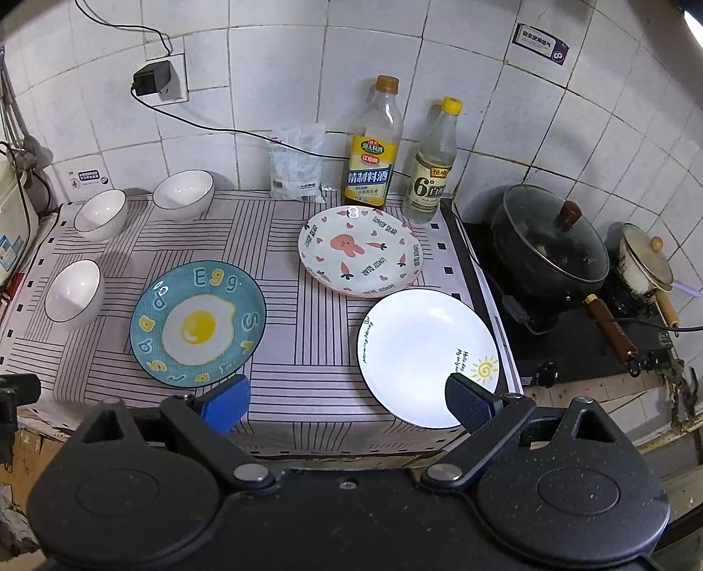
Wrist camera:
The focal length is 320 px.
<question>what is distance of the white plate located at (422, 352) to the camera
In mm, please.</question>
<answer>approx. 425 mm</answer>
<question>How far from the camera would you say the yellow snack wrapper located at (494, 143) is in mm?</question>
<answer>I don't see any yellow snack wrapper in this image.</answer>
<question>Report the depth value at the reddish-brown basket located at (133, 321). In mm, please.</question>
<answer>I'd need a view that shows the reddish-brown basket, and this one doesn't.</answer>
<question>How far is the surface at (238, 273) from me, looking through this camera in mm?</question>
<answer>approx. 438 mm</answer>
